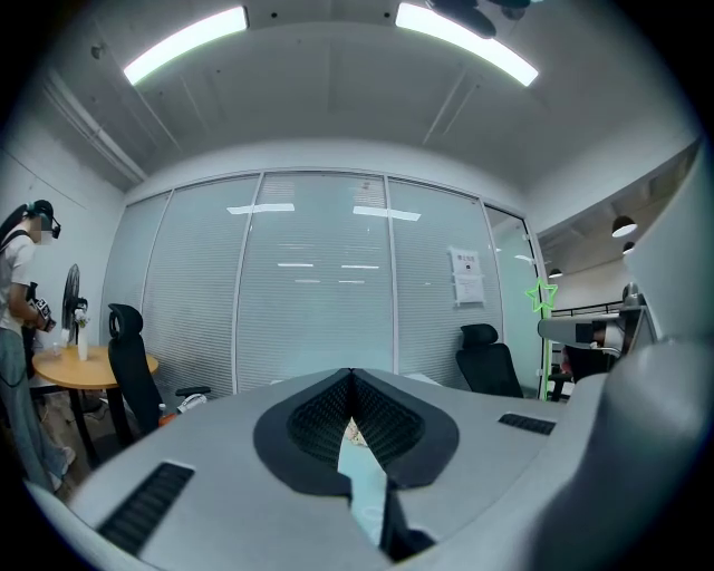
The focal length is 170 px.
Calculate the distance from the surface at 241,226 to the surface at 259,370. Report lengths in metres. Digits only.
1.102
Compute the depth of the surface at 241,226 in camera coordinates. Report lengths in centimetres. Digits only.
116.7
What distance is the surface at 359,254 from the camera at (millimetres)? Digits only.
1228
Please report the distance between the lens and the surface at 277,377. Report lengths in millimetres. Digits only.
993
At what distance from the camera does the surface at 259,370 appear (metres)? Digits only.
0.987
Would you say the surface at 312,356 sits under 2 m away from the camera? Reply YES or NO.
YES
